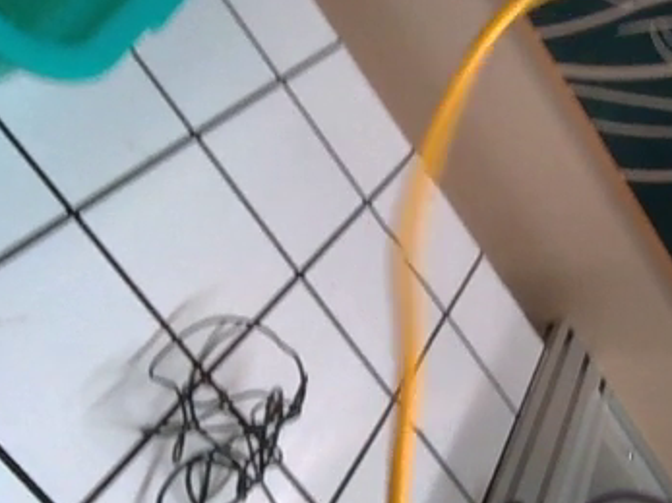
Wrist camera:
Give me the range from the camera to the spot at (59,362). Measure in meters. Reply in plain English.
Looks like 0.333 metres.
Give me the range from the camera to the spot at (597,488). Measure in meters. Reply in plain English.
Looks like 0.616 metres.
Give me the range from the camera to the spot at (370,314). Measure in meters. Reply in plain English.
Looks like 0.494 metres.
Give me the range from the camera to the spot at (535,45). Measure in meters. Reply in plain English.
Looks like 0.588 metres.
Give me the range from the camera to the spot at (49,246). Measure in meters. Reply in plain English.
Looks like 0.352 metres.
